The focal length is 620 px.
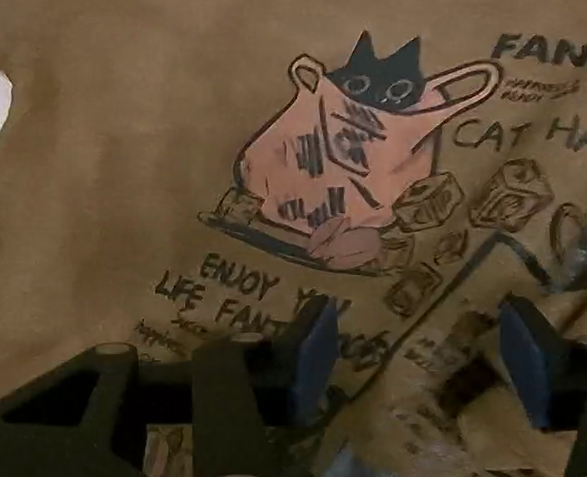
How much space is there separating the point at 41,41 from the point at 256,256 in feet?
0.704

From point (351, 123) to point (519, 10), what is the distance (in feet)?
0.305

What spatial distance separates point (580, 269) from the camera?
19.9 centimetres

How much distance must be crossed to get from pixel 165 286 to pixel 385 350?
0.320ft

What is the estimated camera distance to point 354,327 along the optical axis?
0.734ft

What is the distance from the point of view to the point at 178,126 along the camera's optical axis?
11.40 inches

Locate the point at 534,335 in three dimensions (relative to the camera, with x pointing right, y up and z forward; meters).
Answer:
(0.040, -0.017, 0.099)

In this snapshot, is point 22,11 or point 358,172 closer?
point 358,172

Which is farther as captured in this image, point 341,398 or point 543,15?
point 543,15

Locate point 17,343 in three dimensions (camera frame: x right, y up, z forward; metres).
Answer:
(-0.126, -0.049, 0.258)

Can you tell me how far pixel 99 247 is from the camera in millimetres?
274

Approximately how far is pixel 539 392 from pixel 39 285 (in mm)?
239

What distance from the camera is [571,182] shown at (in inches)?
8.32

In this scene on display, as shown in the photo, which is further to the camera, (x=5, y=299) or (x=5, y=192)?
(x=5, y=192)

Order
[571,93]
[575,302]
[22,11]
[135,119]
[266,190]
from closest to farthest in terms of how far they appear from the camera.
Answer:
[575,302]
[571,93]
[266,190]
[135,119]
[22,11]

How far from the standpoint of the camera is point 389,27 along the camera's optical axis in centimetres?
27.5

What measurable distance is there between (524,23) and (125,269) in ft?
0.680

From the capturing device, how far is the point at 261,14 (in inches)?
11.91

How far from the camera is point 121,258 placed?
10.59 inches

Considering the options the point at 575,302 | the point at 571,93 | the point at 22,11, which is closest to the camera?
the point at 575,302

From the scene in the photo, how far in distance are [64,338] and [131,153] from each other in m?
0.093

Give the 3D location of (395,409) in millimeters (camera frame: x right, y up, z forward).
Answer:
(33, -59, 205)

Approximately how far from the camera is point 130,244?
271 mm
